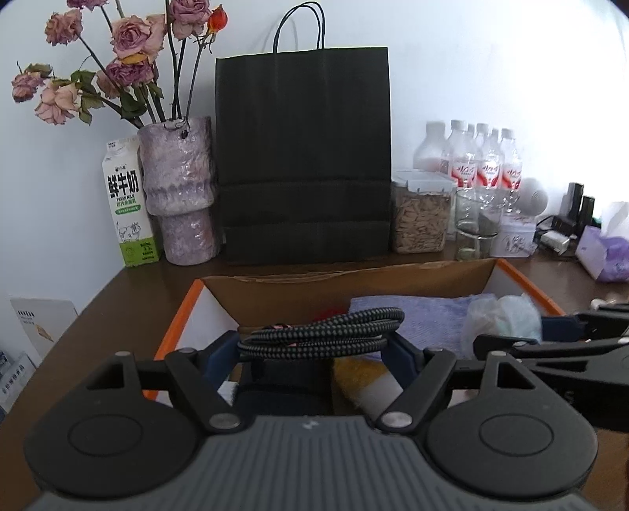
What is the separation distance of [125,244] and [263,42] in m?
0.44

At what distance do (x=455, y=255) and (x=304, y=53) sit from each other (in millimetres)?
402

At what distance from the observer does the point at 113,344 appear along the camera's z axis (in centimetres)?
28.8

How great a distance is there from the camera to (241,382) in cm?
20.5

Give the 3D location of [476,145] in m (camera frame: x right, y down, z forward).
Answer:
(0.309, -0.219, 0.455)

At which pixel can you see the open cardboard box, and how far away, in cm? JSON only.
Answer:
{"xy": [346, 281], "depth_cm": 28.5}

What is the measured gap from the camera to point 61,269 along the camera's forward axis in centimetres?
59.4

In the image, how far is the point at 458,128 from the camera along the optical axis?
1.446 feet

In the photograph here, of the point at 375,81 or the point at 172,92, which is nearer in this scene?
the point at 375,81

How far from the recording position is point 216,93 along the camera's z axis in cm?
35.9

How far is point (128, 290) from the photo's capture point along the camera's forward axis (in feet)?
1.32

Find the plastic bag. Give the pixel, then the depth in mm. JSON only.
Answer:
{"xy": [503, 318], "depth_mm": 161}

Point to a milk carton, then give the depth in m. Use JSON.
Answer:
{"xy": [130, 204], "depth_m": 0.435}

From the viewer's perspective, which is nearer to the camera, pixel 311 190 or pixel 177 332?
pixel 177 332

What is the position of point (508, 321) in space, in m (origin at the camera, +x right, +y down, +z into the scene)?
(0.129, 0.038, 0.158)

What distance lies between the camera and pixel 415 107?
46.2cm

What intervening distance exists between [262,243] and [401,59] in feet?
1.36

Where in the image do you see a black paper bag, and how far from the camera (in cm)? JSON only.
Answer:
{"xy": [303, 157], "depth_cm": 40.1}

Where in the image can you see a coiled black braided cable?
(322,332)

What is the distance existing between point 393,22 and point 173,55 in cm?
38.3

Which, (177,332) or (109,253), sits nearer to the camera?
(177,332)

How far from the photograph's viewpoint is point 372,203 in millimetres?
422
